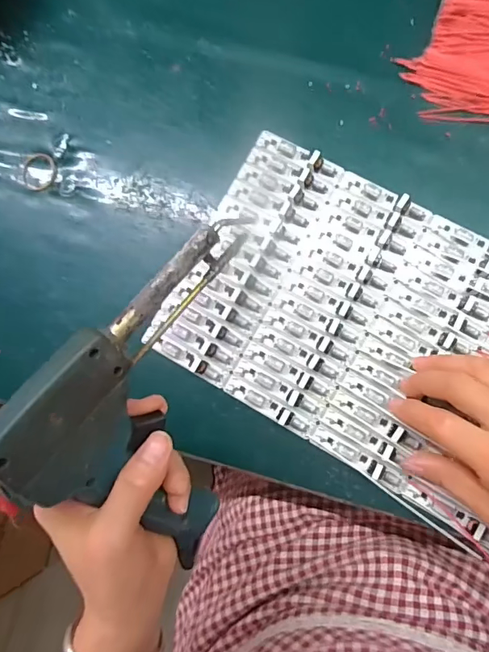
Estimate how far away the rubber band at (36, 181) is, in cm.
38.4
